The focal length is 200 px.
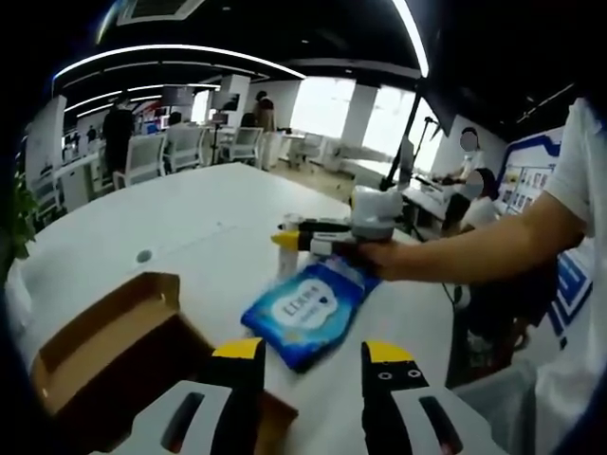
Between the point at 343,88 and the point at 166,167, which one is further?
the point at 343,88

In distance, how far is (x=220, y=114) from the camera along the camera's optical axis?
2651 millimetres

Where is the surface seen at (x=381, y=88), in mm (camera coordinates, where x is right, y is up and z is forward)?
(1568, 3610, 3352)

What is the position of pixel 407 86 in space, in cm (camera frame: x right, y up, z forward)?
(208.1, 352.6, 302.0)

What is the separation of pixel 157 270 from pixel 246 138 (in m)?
2.874

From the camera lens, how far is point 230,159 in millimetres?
2646

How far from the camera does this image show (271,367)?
0.229 meters

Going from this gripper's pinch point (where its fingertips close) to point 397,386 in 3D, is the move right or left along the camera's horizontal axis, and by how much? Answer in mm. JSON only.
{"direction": "right", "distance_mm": 36}

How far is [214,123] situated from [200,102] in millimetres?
3537

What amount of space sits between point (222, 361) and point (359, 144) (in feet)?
16.092

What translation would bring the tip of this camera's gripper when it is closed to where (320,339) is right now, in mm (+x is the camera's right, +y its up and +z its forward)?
(11, -73, 117)

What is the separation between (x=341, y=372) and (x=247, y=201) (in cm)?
56.5

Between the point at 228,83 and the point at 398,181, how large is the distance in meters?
6.024

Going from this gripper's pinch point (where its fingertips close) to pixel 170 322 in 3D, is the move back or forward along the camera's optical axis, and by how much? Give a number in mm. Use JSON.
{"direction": "forward", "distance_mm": 35}

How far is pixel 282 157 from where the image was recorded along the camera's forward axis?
452.8 centimetres

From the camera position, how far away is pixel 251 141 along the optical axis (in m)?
2.667

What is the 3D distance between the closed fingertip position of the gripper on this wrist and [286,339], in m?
0.129

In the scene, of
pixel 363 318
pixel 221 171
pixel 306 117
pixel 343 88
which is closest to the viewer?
pixel 363 318

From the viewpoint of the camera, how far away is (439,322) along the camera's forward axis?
13.87 inches

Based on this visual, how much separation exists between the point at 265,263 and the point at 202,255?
0.447ft

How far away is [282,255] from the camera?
344 millimetres

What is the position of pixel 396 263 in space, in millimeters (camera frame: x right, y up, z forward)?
(129, -27, 291)

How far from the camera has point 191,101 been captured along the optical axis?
2.074 meters

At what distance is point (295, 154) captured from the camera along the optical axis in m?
4.319

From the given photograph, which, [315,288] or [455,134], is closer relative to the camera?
[315,288]

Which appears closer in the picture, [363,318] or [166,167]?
[363,318]

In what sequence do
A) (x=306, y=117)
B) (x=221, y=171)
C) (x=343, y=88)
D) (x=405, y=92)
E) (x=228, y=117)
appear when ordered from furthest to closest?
(x=306, y=117) > (x=343, y=88) > (x=405, y=92) > (x=228, y=117) > (x=221, y=171)
